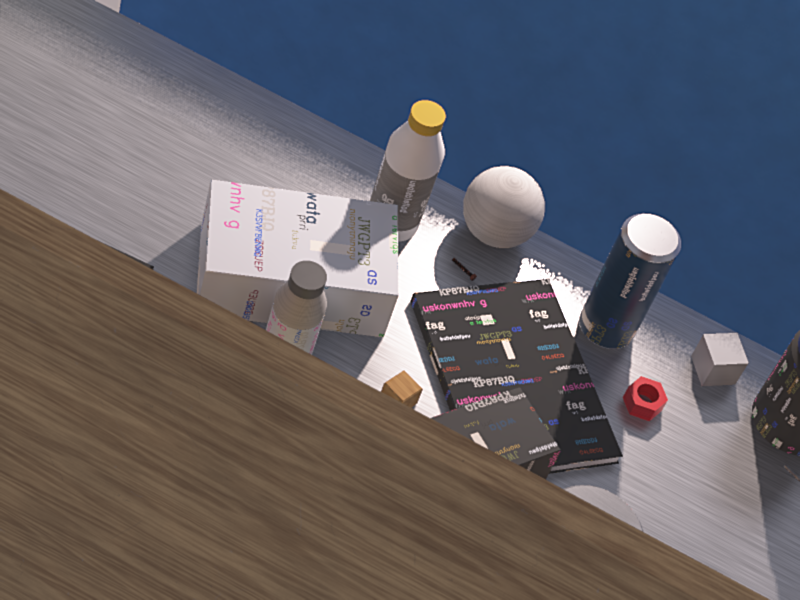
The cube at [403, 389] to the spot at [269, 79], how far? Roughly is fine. 82 cm
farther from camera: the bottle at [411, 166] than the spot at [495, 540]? yes
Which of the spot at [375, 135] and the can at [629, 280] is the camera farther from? the spot at [375, 135]
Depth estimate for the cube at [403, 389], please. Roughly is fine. 162 cm
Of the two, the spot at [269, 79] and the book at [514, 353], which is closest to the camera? the book at [514, 353]
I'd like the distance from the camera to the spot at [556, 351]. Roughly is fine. 170 cm
